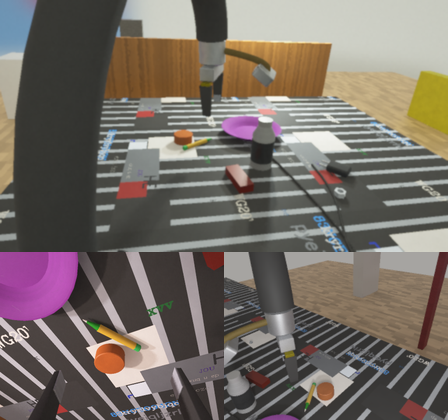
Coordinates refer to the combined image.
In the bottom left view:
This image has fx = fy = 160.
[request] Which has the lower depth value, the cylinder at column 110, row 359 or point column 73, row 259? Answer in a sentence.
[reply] That would be point column 73, row 259.
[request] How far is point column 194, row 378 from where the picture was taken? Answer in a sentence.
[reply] I'd say 28.4 cm.
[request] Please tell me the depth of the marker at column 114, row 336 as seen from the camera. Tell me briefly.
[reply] 22.5 cm.
